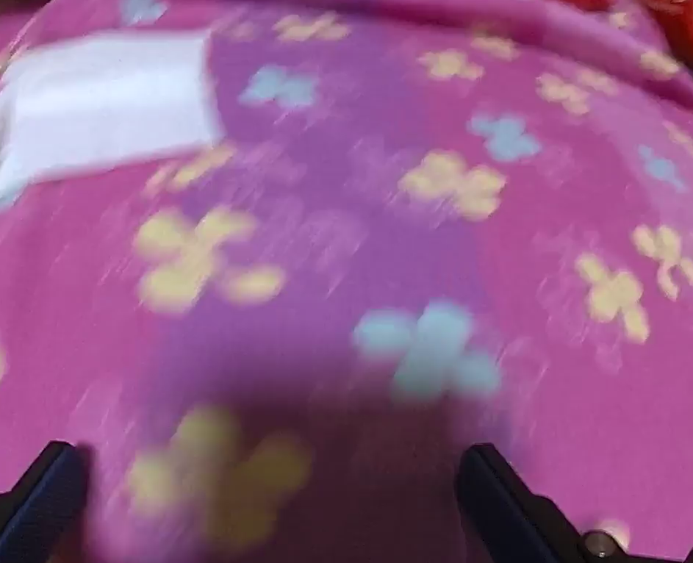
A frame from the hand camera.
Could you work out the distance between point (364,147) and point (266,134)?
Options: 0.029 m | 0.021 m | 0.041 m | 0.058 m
0.041 m
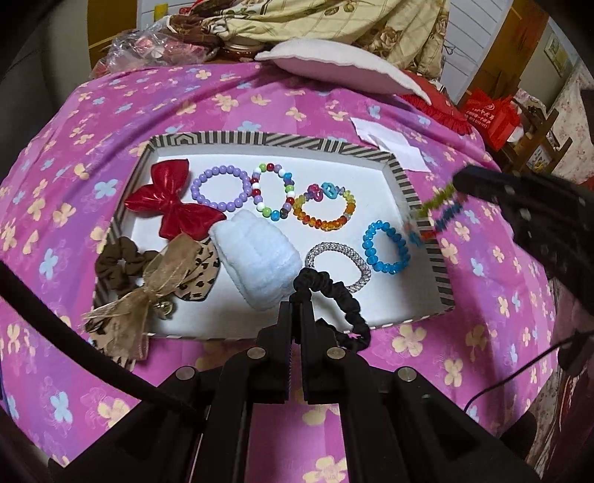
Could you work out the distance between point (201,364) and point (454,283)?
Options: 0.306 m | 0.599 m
0.306 m
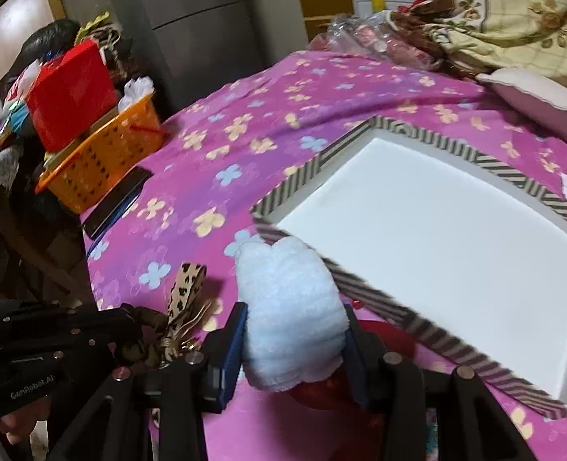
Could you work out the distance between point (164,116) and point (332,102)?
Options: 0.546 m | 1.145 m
1.145 m
